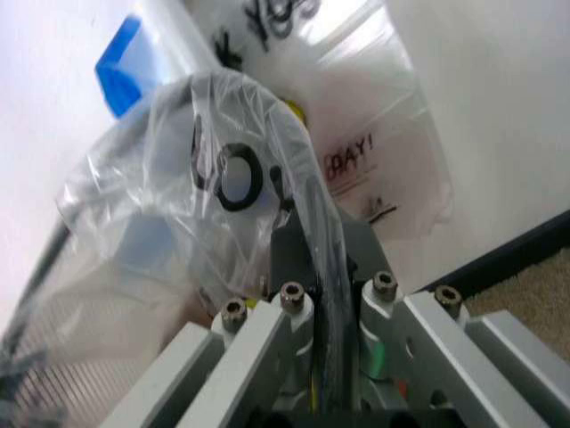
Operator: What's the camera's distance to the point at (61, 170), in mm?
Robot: The point at (61, 170) sits about 415 mm away.
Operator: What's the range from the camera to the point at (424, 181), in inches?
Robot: I'd say 12.5 in.
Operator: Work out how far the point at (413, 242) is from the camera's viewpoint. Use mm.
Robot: About 432 mm from the camera.
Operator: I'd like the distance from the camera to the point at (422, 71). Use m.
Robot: About 0.331 m from the camera.
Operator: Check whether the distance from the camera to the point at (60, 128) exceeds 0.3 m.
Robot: yes
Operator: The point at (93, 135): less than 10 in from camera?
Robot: no
